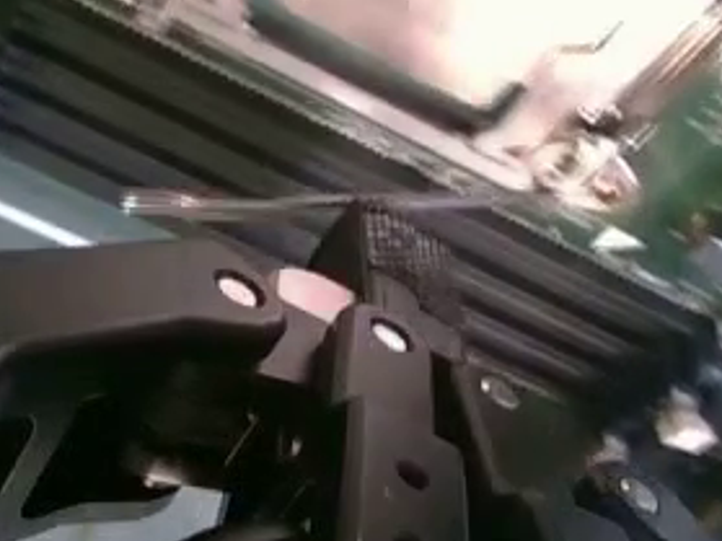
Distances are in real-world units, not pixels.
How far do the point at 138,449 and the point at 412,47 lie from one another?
0.07 m

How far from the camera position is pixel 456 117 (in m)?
0.16

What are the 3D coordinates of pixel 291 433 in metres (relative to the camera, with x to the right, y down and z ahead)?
(-0.008, 0.018, 0.110)

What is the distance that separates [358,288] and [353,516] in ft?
0.19

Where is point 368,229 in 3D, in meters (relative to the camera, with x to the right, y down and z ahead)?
(0.001, -0.006, 0.147)

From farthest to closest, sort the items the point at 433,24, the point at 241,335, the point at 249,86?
the point at 249,86
the point at 433,24
the point at 241,335

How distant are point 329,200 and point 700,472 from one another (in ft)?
0.36

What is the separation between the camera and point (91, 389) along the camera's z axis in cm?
9.7

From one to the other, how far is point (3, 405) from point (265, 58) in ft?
0.29

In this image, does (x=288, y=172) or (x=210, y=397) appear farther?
(x=288, y=172)

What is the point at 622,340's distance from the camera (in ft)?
0.65

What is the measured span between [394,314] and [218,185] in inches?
2.62

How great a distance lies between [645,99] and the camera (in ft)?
0.51

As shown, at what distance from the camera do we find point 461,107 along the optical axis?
0.16 m

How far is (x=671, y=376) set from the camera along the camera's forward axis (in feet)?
0.64

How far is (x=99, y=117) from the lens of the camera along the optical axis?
17.8 cm

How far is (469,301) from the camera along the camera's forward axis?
19.9 centimetres

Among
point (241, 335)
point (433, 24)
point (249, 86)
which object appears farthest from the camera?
point (249, 86)

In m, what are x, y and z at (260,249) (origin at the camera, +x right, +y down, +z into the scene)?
(-0.019, -0.004, 0.195)

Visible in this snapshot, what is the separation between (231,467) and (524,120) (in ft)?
0.25

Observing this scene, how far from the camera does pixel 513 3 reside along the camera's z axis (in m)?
0.14

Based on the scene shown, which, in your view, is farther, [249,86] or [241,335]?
[249,86]

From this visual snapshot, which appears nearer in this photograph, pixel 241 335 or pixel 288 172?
pixel 241 335
